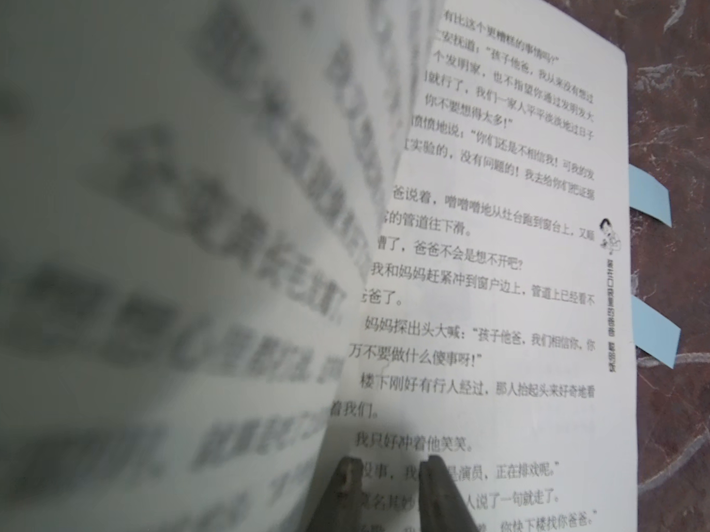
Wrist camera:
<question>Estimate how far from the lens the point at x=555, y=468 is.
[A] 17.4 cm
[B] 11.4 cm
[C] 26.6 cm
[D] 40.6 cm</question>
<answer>B</answer>
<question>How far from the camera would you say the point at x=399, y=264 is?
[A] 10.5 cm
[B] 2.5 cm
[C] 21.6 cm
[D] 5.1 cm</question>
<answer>A</answer>
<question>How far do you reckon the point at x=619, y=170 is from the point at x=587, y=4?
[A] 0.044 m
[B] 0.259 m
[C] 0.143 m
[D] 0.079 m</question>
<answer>D</answer>
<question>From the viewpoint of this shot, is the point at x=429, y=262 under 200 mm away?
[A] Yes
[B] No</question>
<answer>A</answer>
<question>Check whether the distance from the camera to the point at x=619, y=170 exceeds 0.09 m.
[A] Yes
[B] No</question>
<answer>A</answer>
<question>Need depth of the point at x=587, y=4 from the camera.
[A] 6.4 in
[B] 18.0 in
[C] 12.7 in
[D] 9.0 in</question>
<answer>A</answer>
